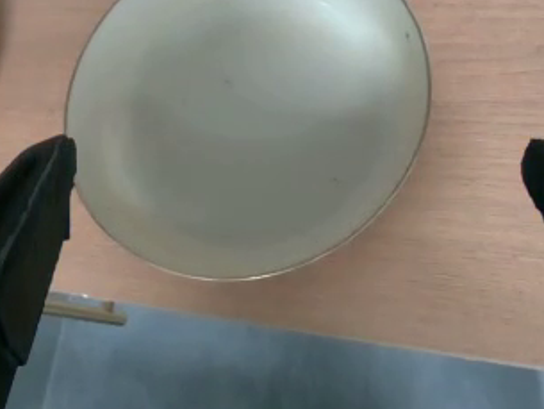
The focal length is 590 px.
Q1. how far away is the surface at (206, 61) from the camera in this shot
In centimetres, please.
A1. 25.4 centimetres

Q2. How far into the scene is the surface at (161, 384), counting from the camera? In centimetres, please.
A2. 100.9 centimetres

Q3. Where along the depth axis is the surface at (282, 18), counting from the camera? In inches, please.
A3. 9.9 inches

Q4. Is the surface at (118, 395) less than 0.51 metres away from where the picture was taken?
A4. no

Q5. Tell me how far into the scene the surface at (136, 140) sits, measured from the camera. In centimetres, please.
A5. 24.5 centimetres

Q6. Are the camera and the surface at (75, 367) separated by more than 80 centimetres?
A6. yes

